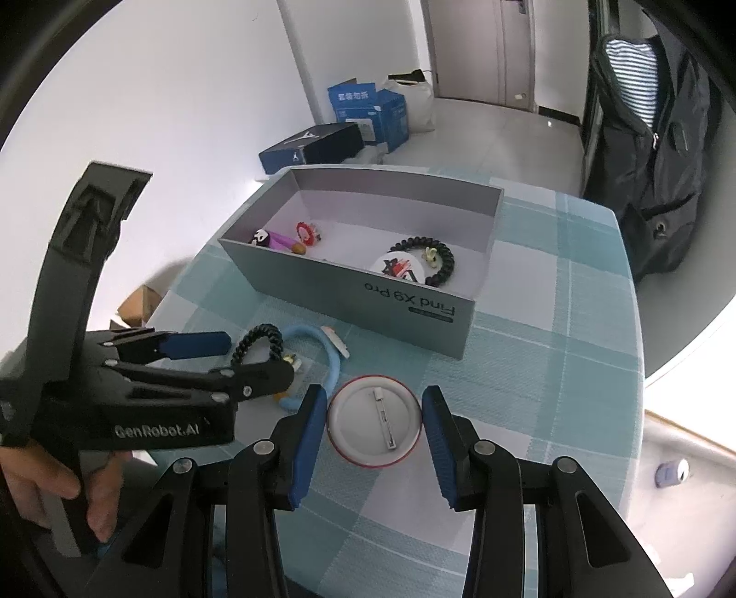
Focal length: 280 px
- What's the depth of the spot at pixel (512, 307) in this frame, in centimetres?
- 17.9 centimetres
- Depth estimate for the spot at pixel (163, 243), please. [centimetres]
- 74.1 centimetres
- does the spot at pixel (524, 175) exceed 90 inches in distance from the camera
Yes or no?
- no
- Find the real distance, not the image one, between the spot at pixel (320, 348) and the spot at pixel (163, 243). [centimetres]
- 92.3 centimetres
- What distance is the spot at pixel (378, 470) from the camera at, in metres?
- 0.141 metres
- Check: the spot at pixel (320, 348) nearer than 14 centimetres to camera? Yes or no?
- no
